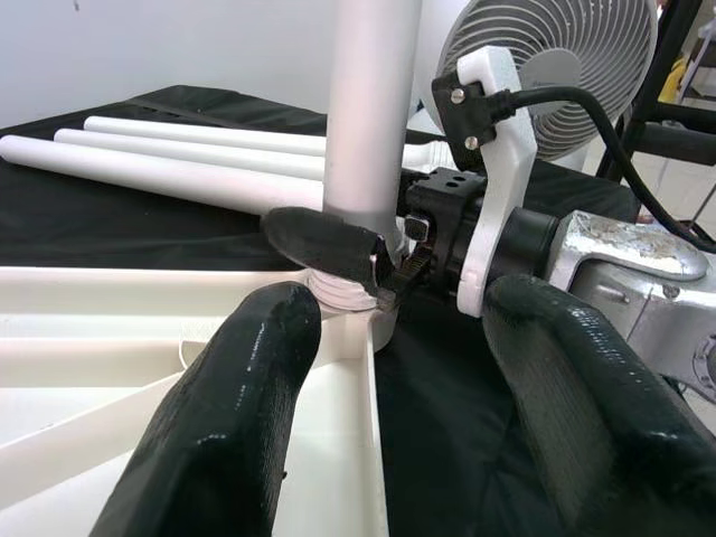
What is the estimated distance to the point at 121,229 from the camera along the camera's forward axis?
34.2cm

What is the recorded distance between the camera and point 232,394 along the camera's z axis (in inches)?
2.41

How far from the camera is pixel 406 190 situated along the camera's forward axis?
0.716ft

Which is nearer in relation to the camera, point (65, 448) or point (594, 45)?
point (65, 448)

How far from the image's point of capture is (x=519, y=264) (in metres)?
0.19

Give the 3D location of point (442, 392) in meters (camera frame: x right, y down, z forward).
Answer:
(0.044, 0.067, 0.245)

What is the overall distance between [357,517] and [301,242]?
0.12 m

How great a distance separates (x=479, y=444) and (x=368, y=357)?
0.225 ft

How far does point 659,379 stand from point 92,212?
0.40 meters

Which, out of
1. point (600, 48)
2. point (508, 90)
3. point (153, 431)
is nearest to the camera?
point (153, 431)

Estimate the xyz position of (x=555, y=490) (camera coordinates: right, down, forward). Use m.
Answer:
(0.029, 0.034, 0.069)

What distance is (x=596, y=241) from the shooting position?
0.18 m

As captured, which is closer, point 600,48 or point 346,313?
point 346,313

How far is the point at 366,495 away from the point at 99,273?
0.18m

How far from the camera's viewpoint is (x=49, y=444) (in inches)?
6.78

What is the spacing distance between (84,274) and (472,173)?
20.6 cm

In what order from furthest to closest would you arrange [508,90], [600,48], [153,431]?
[600,48] > [508,90] > [153,431]

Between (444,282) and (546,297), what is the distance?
0.14 m

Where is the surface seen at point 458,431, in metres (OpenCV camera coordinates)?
(0.048, 0.081, 0.226)

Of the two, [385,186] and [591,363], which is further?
[385,186]

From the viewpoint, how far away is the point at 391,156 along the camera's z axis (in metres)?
0.20

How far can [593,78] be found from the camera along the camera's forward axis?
0.48 m

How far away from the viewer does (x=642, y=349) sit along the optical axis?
0.18 m
